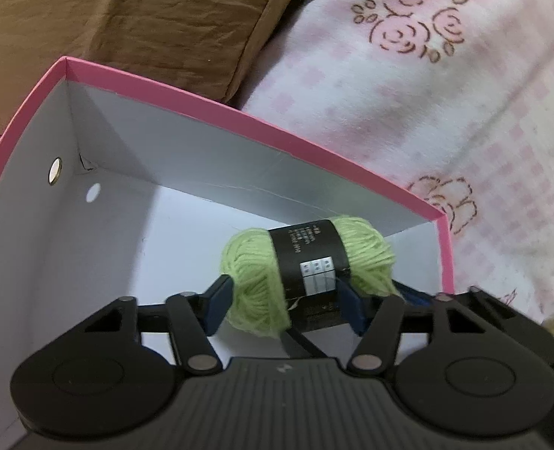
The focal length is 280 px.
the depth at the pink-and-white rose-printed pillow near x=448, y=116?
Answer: approximately 6.5 inches
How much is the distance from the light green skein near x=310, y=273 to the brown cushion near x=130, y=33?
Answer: approximately 6.8 inches
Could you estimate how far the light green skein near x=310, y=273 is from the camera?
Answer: approximately 5.4 inches
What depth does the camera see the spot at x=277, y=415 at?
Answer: approximately 1.8 inches
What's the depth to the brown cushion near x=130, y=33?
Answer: approximately 4.7 inches
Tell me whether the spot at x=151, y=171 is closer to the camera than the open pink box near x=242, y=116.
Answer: no
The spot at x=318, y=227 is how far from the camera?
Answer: approximately 6.0 inches
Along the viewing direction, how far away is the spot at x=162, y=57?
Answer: approximately 5.4 inches
